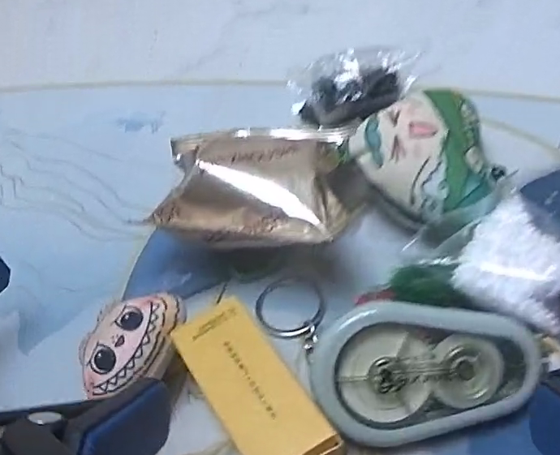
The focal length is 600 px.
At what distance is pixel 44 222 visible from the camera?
32.5cm

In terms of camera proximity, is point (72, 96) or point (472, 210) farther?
point (72, 96)

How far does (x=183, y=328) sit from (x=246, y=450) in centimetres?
5.5

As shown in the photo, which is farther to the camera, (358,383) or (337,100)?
(337,100)

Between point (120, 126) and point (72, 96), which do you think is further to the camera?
point (72, 96)

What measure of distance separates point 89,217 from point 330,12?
0.731 ft

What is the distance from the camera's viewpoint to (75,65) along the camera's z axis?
0.435 m

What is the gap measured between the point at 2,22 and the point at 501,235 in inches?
20.27

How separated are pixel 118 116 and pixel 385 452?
268 mm

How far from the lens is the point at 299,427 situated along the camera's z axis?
0.619 ft

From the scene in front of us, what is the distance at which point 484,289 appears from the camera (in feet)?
0.722

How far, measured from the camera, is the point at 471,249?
23.3 cm

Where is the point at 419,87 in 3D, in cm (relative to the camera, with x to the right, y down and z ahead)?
(8.0, -8.3, 34.2)

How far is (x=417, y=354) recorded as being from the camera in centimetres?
20.5

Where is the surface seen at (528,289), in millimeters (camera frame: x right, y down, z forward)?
(94, 23, 215)

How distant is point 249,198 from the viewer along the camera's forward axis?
0.822 ft

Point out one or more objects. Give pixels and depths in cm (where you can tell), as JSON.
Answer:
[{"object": "key ring", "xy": [290, 309]}, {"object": "tabletop", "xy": [205, 1], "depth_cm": 45.8}, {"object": "oval tin", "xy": [424, 378], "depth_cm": 20.2}, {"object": "yellow carton", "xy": [258, 406], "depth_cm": 19.7}]

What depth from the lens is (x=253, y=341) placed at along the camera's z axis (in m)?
0.213
